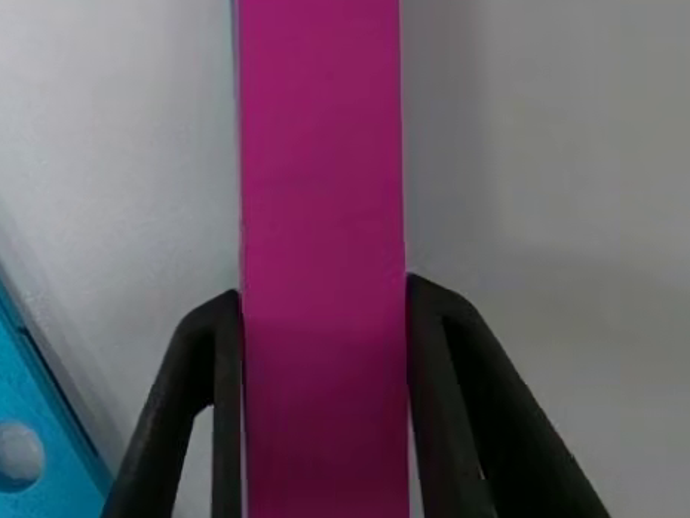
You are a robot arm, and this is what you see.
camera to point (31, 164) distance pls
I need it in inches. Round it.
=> 5 inches.
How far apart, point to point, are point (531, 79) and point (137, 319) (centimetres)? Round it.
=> 6 centimetres.
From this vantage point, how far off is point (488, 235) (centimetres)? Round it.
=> 14 centimetres.
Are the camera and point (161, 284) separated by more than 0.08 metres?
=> Yes.
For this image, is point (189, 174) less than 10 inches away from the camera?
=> Yes.
